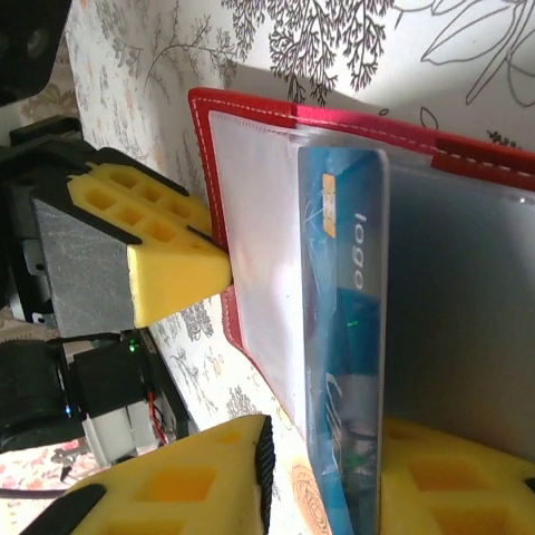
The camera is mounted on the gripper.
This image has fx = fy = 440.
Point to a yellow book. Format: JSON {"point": null}
